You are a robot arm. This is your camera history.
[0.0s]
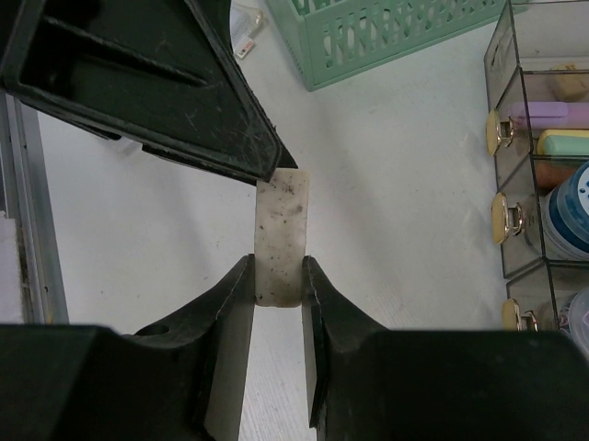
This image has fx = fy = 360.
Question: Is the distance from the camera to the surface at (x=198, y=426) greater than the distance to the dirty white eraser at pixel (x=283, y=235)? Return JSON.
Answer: {"result": false}

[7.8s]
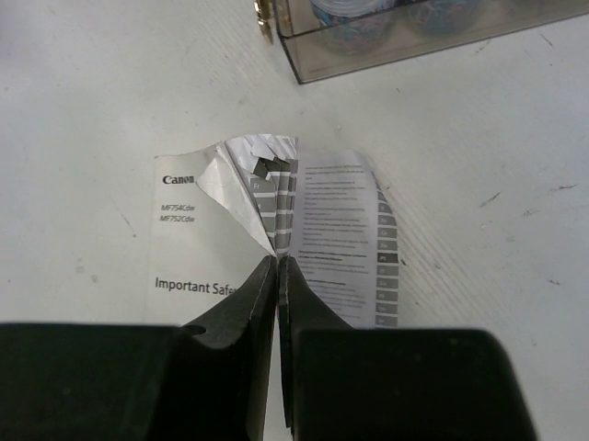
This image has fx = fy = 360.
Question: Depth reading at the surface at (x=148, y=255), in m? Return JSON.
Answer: {"result_m": 0.276}

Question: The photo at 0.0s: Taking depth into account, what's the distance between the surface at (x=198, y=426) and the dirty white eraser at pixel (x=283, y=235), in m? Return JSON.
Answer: {"result_m": 0.085}

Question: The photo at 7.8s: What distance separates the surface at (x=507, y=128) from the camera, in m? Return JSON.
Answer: {"result_m": 0.234}

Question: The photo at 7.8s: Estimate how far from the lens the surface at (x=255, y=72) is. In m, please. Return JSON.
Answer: {"result_m": 0.270}

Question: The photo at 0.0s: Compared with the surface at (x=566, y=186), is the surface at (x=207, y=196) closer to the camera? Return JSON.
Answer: {"result": false}

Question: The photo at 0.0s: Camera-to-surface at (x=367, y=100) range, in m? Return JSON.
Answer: {"result_m": 0.374}

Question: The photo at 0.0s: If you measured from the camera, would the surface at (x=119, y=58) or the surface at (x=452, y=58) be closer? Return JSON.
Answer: {"result": "surface at (x=119, y=58)"}

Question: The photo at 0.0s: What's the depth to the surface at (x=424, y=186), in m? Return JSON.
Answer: {"result_m": 0.330}

